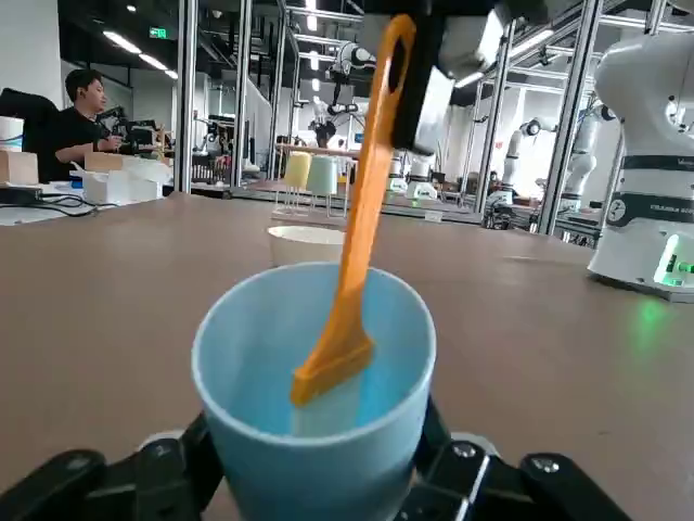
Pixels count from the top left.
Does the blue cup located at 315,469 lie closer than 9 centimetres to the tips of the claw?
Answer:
Yes
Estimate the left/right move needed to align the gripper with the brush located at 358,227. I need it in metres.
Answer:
0.011 metres right
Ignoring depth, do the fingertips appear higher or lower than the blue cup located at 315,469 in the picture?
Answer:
Higher
